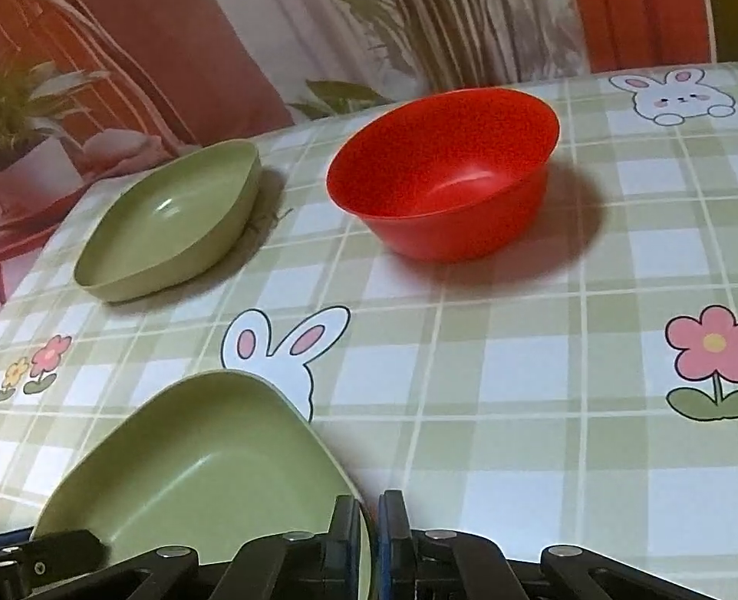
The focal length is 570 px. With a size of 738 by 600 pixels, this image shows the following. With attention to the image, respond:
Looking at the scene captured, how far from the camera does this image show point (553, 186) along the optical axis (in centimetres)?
29.9

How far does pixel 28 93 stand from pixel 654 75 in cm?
58.7

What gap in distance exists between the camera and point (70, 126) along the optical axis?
55.5 centimetres

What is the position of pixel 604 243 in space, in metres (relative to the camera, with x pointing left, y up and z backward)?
(-0.111, 0.029, -0.256)

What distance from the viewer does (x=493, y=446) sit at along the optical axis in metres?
0.206

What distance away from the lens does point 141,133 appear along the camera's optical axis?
570mm

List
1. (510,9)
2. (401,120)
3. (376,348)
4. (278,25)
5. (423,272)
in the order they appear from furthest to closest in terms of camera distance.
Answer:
(278,25) > (510,9) > (401,120) > (423,272) > (376,348)

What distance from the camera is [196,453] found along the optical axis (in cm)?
21.2

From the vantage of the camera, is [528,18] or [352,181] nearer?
[352,181]

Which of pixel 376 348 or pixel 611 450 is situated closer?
pixel 611 450

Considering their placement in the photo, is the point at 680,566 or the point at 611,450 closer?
the point at 680,566

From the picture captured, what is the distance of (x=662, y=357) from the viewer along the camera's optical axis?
0.203 metres

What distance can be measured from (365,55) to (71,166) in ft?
1.212

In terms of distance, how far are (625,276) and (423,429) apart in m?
0.113

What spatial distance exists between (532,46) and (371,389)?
337mm

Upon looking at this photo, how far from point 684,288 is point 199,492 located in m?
0.218

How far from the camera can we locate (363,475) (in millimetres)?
217

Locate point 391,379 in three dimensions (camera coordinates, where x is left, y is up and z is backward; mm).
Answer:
(-10, -34, -247)

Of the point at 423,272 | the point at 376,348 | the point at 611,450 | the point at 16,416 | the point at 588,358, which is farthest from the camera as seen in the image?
the point at 16,416

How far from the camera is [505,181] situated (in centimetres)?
30.7

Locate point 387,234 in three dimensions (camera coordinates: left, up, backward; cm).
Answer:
(-0.8, 3.0, -26.2)

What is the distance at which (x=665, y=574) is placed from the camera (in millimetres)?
148

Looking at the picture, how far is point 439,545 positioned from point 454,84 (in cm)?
45.6
